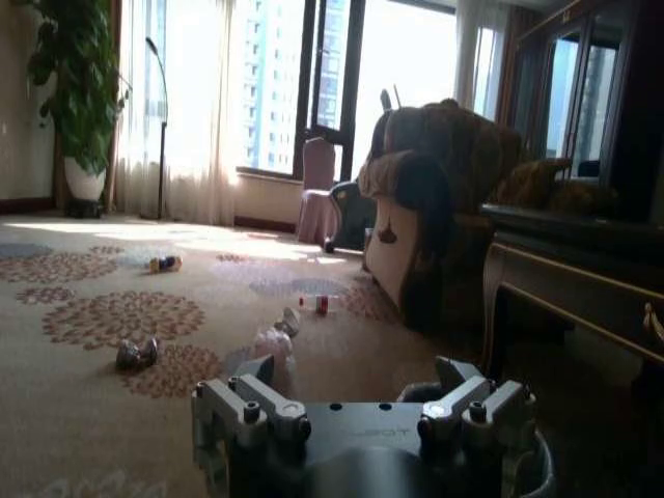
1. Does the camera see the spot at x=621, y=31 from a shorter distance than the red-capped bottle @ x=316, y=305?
No
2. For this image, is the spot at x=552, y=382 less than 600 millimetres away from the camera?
No
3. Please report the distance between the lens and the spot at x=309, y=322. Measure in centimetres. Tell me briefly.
Seen from the camera, the spot at x=309, y=322 lies at a depth of 159.0 centimetres.
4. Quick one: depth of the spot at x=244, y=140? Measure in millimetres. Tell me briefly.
Along the camera's viewing axis, the spot at x=244, y=140 is 4035 millimetres out.
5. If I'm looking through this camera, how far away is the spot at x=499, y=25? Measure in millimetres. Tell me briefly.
From the viewpoint of this photo, the spot at x=499, y=25 is 4084 millimetres away.
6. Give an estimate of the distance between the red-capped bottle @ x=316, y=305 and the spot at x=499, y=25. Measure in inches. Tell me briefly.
The spot at x=499, y=25 lies at a distance from the red-capped bottle @ x=316, y=305 of about 153.0 inches.
